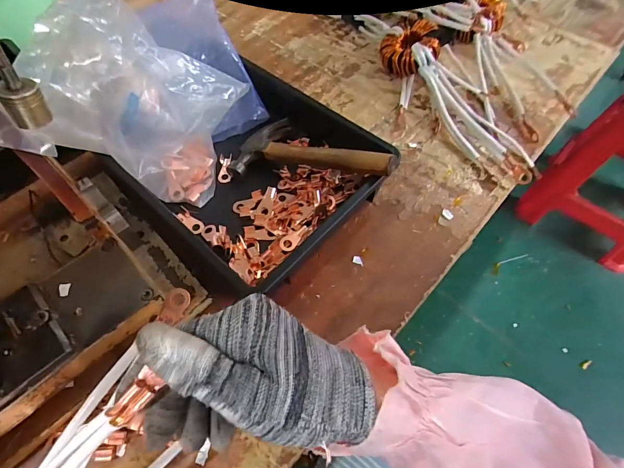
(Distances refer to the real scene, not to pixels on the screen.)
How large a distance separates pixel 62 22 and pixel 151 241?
0.23 m

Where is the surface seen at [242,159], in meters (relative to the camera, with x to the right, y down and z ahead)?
(-0.093, -0.100, 0.469)

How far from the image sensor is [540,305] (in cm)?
100.3

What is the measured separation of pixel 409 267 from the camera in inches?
16.24

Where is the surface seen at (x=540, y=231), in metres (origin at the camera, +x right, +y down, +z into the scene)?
(0.827, -0.010, 1.266)

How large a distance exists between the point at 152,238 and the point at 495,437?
1.267 ft

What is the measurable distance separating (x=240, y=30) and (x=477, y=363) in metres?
1.06

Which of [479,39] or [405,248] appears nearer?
[405,248]

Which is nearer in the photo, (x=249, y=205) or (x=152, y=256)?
(x=152, y=256)

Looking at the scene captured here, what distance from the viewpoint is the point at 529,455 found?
21.5cm

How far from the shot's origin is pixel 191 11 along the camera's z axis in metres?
0.51

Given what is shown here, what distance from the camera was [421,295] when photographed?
1.290 feet

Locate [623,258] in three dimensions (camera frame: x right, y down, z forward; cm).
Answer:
(102.5, 8.2, 115.0)

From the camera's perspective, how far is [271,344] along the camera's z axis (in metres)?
0.17

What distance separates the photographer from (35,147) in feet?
1.00

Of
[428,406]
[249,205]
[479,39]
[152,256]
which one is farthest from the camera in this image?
[479,39]

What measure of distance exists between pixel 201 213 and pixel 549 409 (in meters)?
0.40

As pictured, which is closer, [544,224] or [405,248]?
[405,248]

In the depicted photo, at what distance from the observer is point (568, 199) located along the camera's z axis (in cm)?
115.0

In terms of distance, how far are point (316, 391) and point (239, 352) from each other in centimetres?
4.2

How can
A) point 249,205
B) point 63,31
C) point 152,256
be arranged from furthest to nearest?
point 249,205 > point 152,256 > point 63,31

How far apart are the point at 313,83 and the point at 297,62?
0.06m

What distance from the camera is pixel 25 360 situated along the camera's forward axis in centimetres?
27.4
